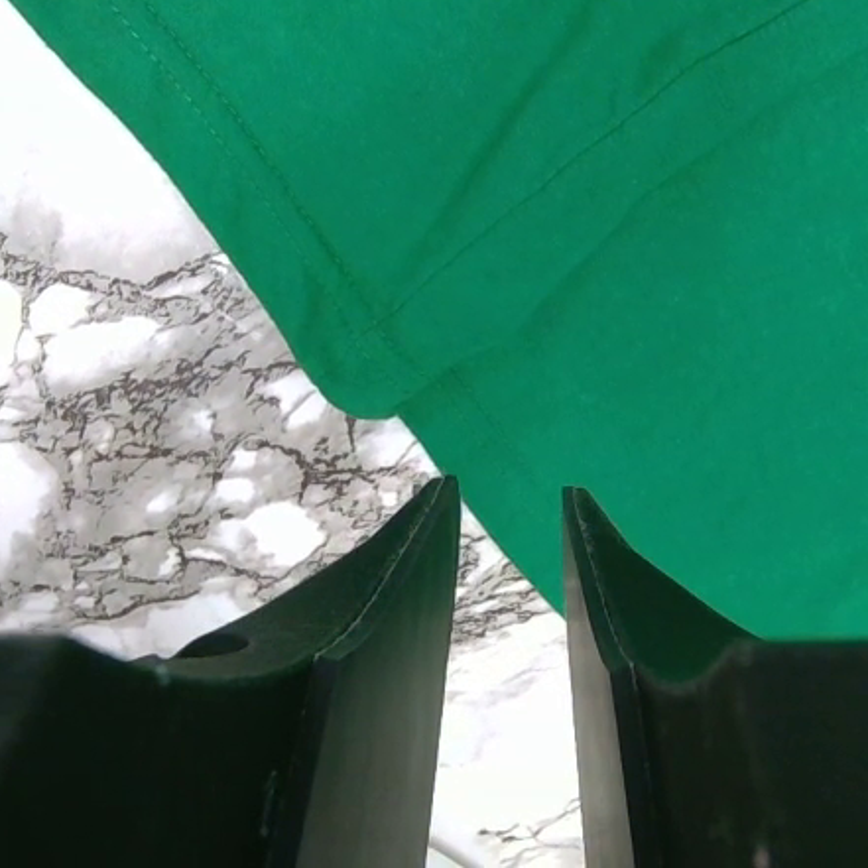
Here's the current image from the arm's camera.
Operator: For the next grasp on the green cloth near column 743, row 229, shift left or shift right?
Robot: right
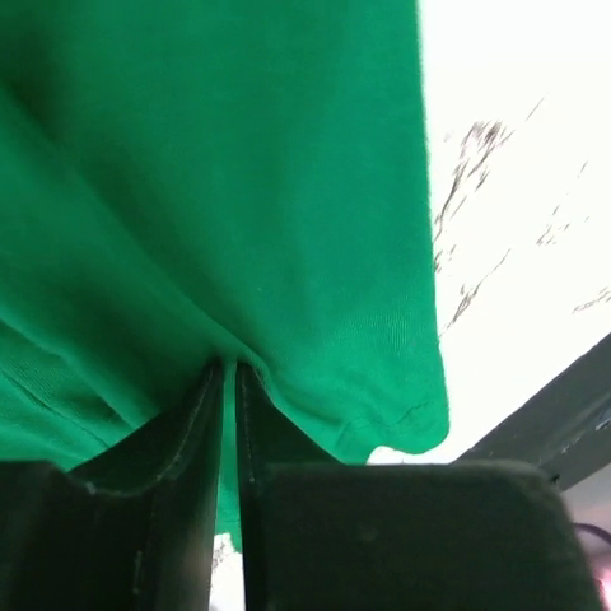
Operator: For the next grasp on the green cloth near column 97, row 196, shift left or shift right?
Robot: left
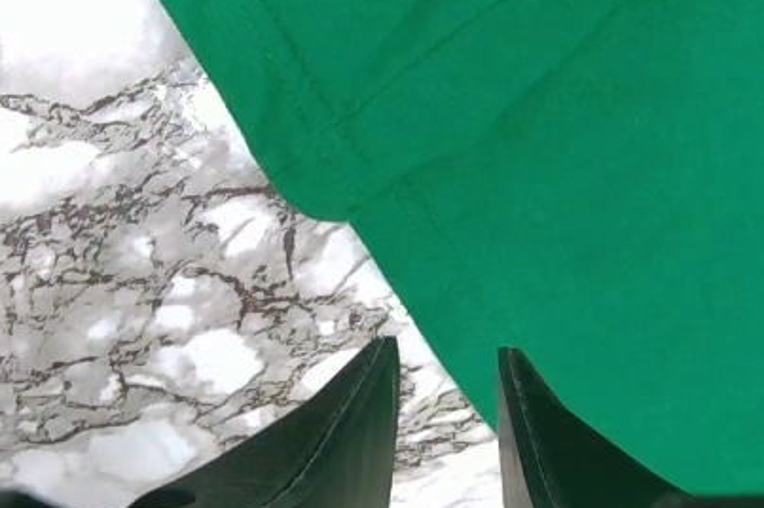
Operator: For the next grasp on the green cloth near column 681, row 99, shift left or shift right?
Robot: right
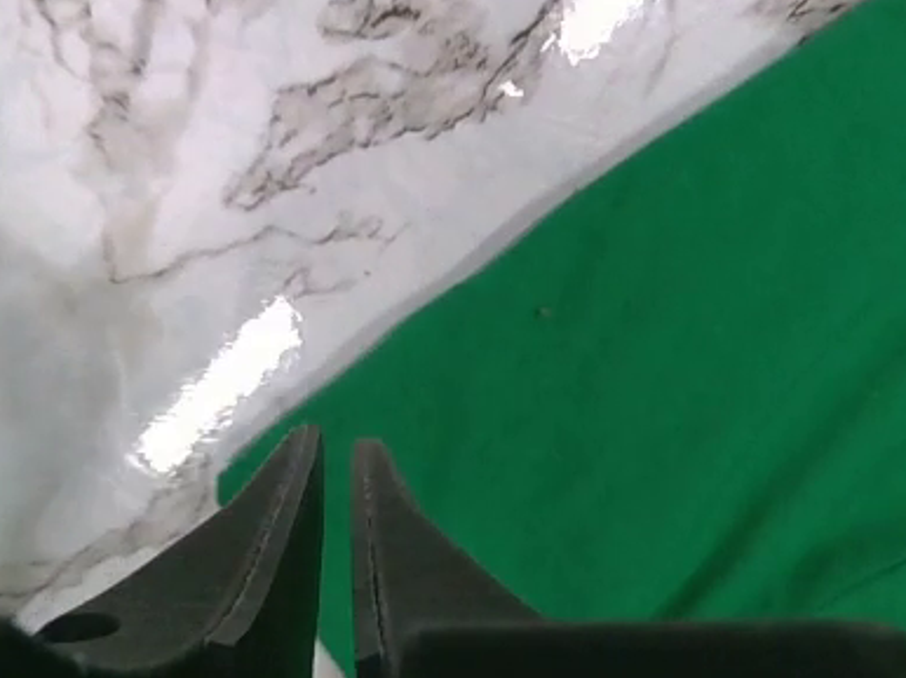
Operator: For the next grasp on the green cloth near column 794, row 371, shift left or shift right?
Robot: right
